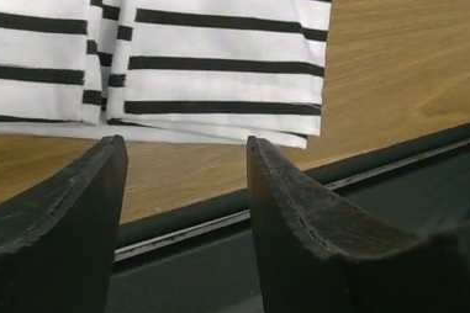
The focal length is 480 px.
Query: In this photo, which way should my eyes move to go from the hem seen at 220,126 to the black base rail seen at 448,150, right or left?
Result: right
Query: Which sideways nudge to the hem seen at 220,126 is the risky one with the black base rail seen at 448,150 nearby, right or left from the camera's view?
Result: right
